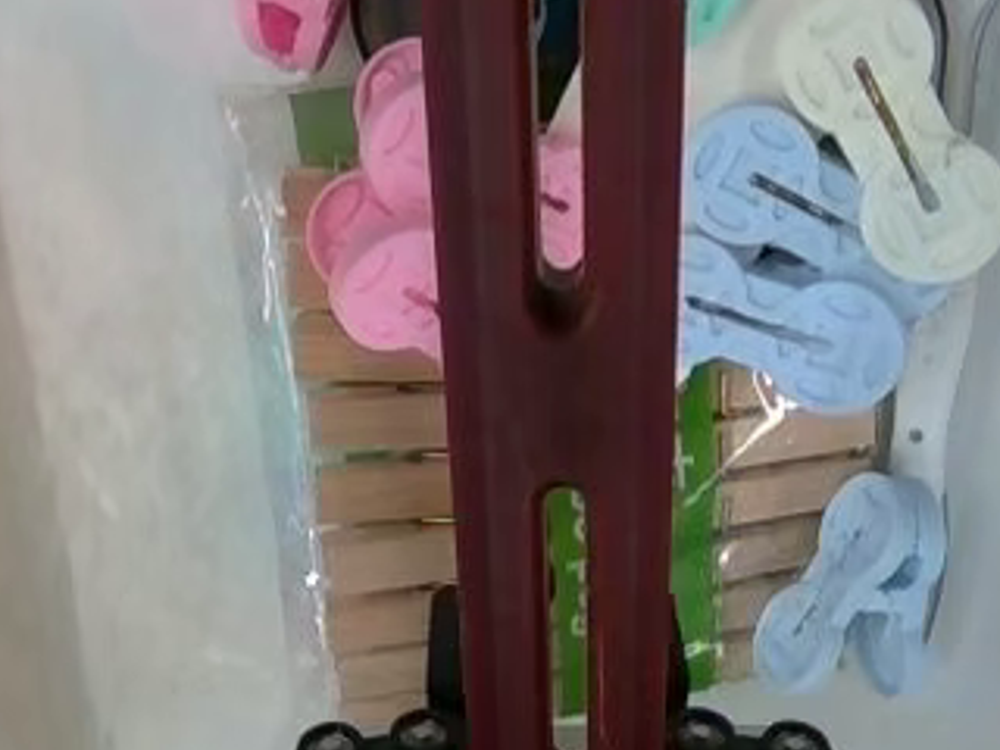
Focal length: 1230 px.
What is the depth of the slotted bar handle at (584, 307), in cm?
10.5
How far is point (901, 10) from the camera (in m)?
0.202
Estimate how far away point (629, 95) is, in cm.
9.6
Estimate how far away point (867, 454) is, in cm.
26.8
